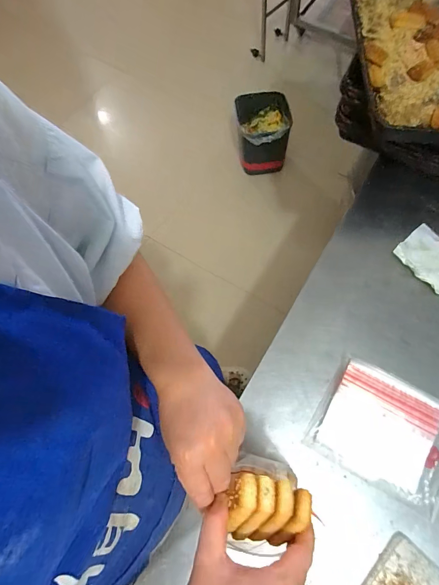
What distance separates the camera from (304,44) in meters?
2.083

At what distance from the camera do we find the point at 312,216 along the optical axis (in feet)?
5.433

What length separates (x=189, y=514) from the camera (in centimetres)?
49.6

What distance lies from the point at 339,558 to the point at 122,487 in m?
0.346

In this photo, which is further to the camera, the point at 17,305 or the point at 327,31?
the point at 327,31

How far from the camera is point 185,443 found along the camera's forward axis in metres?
0.288

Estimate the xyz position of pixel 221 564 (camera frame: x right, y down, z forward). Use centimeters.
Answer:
(0.5, 21.7, 26.0)

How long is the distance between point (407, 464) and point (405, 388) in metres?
0.112

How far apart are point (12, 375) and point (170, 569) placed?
1.468 feet

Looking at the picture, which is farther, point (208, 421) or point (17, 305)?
point (208, 421)

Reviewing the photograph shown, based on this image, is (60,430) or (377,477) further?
(377,477)

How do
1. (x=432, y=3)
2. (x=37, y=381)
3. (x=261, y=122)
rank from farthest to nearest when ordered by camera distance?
1. (x=261, y=122)
2. (x=432, y=3)
3. (x=37, y=381)

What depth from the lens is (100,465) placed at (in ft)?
0.717

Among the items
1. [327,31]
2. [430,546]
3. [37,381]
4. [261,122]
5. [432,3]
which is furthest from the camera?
[327,31]

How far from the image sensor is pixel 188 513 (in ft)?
1.629

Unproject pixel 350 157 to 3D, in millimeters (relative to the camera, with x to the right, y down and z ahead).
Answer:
(629, -625, 1498)

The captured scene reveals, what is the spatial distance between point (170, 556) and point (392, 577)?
0.314 metres

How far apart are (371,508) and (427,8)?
0.994 m

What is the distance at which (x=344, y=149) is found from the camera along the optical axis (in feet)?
4.876

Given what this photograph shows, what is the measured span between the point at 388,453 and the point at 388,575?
6.24 inches

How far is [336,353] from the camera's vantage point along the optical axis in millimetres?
562

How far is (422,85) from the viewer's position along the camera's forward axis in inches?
23.01

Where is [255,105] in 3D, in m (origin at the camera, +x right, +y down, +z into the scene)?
(0.183, -0.831, 1.495)
